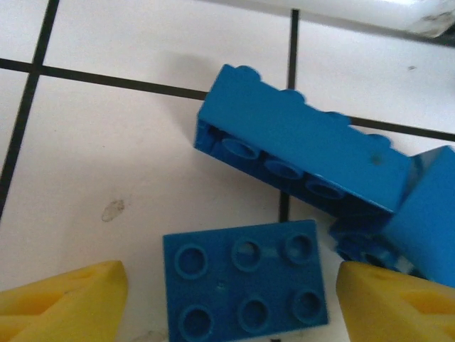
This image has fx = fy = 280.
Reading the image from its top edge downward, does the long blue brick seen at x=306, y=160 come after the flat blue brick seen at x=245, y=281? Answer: no
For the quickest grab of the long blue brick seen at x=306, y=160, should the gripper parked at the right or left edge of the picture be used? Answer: right
